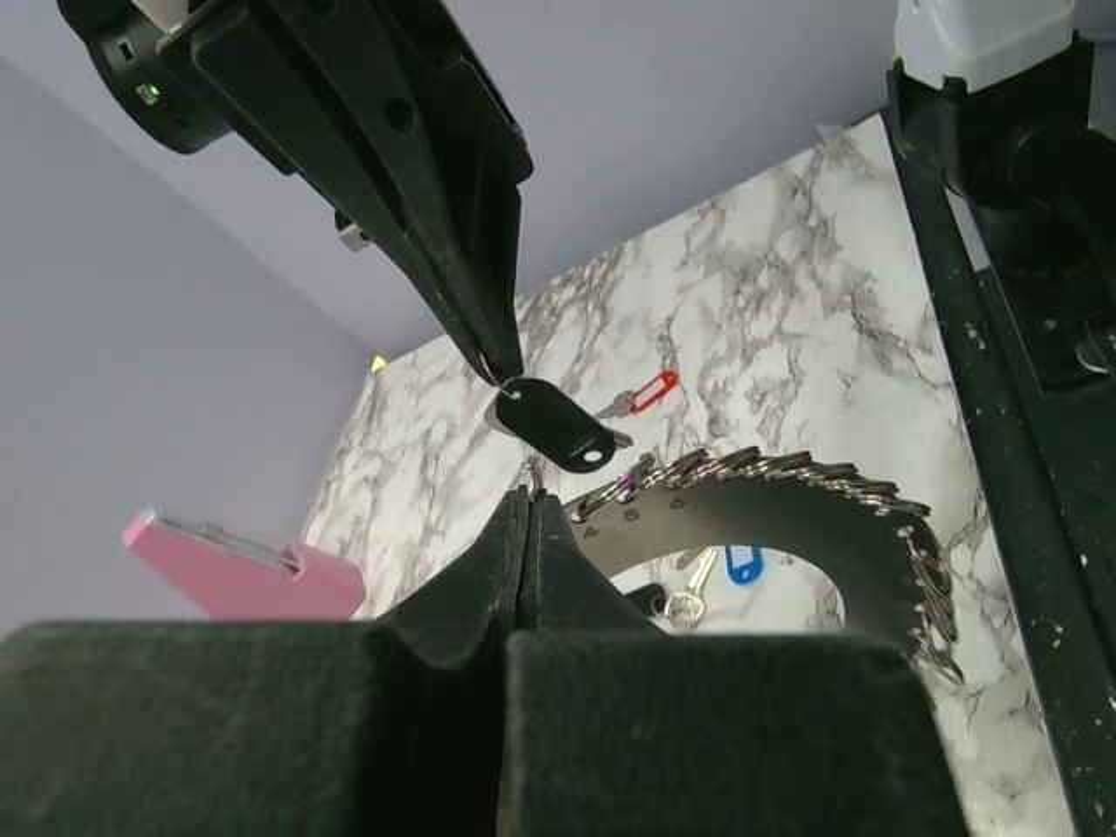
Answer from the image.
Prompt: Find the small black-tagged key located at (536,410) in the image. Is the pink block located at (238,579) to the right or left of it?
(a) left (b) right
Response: (a)

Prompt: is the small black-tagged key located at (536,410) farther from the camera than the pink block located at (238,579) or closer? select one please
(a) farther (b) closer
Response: (b)

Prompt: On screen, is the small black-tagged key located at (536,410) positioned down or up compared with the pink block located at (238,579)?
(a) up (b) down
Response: (a)

